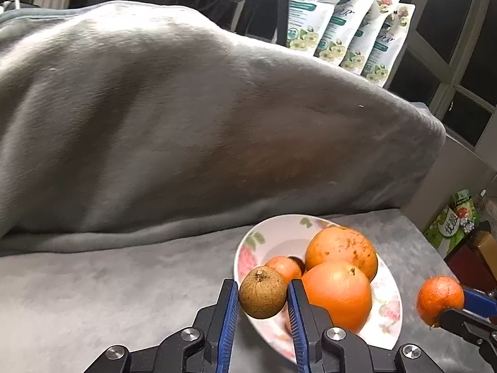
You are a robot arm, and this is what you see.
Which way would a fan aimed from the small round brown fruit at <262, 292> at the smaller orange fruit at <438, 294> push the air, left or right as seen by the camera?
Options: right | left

right

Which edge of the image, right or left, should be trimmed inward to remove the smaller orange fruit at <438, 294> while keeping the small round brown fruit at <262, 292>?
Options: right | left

right

